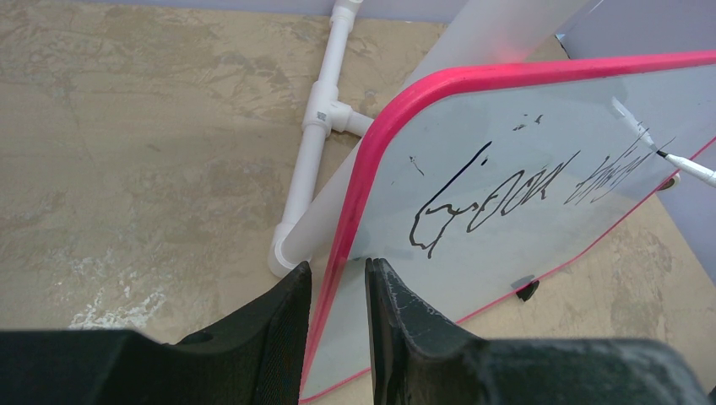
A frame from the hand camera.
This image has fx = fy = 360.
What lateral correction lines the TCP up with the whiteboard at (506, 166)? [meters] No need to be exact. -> right by 0.07
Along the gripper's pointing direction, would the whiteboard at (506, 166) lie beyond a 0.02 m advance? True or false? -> true
